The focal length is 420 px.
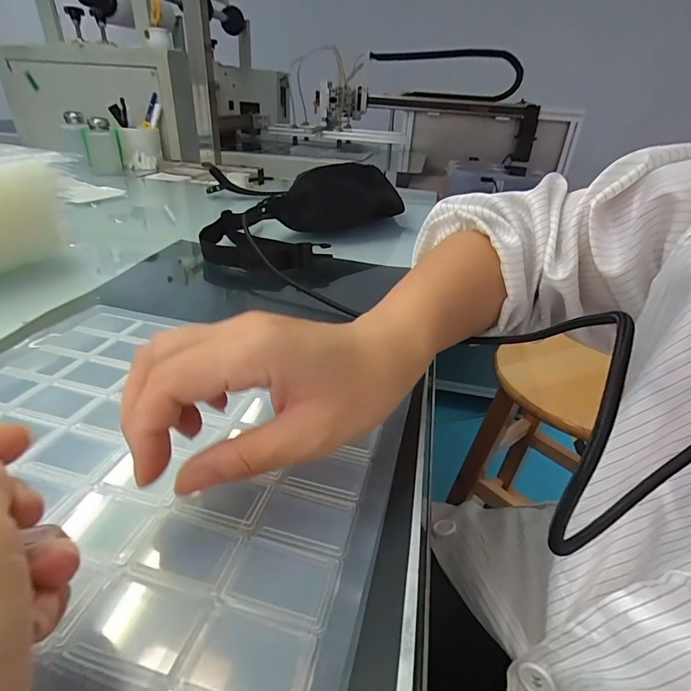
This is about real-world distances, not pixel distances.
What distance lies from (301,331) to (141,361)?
0.218 ft

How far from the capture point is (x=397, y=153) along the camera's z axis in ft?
5.710

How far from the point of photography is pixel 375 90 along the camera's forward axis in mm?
1685

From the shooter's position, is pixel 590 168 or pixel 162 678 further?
pixel 590 168

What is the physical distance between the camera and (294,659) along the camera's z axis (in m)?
0.145

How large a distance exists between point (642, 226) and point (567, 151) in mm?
1758

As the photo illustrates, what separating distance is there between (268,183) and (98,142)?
0.385m

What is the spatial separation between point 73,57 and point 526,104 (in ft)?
4.938

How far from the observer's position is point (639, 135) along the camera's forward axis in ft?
5.754

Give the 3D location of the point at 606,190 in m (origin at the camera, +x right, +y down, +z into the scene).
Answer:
(0.164, -0.097, 0.265)

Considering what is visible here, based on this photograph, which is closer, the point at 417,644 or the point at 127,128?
the point at 417,644

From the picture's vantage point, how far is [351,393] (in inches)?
7.31

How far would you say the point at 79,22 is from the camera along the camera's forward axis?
126.1cm

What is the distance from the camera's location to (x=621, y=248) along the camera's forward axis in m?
0.262

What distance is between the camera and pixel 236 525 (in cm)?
19.1

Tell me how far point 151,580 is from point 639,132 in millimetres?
2264

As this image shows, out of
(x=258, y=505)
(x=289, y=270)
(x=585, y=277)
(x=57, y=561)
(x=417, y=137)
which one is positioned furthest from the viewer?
(x=417, y=137)

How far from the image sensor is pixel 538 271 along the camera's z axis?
0.302m

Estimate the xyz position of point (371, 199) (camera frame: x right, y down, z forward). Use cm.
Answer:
(4.0, -22.2, 64.4)

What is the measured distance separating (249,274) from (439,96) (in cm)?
162.1

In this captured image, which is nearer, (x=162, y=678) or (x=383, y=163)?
(x=162, y=678)

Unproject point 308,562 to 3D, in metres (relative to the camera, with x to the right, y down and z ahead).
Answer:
(-0.016, 0.092, 0.179)

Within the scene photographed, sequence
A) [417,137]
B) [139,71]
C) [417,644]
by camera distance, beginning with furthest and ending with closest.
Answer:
[417,137]
[139,71]
[417,644]
